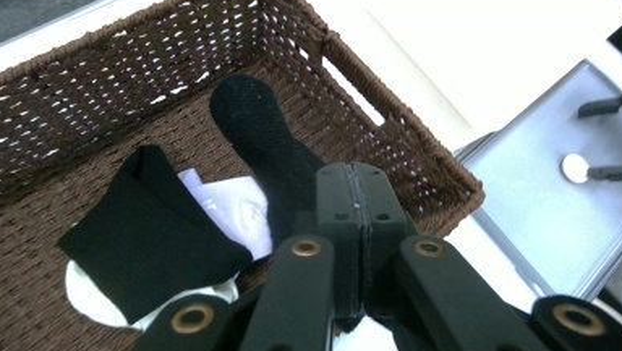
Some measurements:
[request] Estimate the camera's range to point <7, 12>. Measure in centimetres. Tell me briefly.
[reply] Around 106.0cm.
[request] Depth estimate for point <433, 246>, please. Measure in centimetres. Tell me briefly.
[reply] Estimated at 7.4cm.
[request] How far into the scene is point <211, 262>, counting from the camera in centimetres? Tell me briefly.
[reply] The camera is 25.2cm from point <211, 262>.
